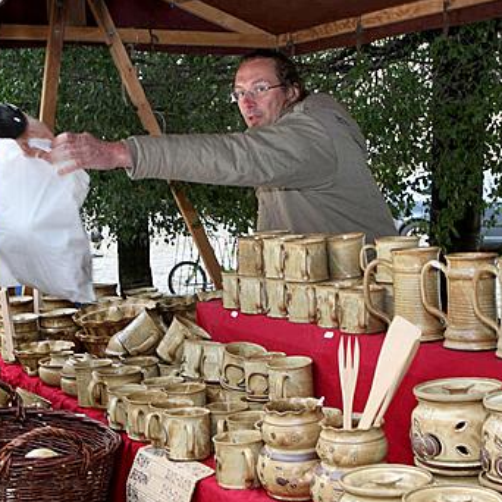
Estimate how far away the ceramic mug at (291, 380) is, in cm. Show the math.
Edges: (267, 378), (315, 378)
Real size ≈ 11.5 cm
Size in pixels = 315 - 267 = 48 px
Focal length ≈ 970 px
Distance from the camera = focal length * real size / size in pixels = 970 * 11.5 / 48 = 232.4 cm
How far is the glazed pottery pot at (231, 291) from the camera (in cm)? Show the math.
Edges: (229, 272), (230, 309)
Real size ≈ 11.4 cm
Size in pixels = sqrt((230 - 229)^2 + (309 - 272)^2) = 37 px
Distance from the camera = focal length * real size / size in pixels = 970 * 11.4 / 37 = 298.9 cm
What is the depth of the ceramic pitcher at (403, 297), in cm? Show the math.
Edges: (422, 245), (422, 341)
Real size ≈ 21.4 cm
Size in pixels = 341 - 245 = 96 px
Distance from the camera = focal length * real size / size in pixels = 970 * 21.4 / 96 = 216.2 cm
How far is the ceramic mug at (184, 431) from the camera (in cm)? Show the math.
Edges: (188, 406), (188, 462)
Real size ≈ 12.5 cm
Size in pixels = 462 - 406 = 56 px
Distance from the camera = focal length * real size / size in pixels = 970 * 12.5 / 56 = 216.5 cm
